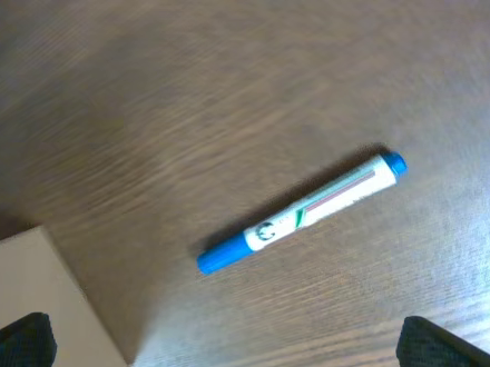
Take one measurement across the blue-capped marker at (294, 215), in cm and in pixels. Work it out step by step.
Real size ≈ 13.8 cm
Endpoints: (199, 263), (403, 161)
Apparent size = √((403 - 199)² + (263 - 161)²) = 228 px
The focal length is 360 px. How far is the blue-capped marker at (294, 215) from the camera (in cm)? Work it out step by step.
Distance from the camera = focal length · real size / apparent size = 360 · 13.8 / 228 = 21.8 cm
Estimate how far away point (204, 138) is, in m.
0.23
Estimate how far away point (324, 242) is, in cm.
23.1
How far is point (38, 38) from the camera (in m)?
0.24
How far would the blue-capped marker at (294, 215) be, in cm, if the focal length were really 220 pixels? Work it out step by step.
Distance from the camera = focal length · real size / apparent size = 220 · 13.8 / 228 = 13.3 cm
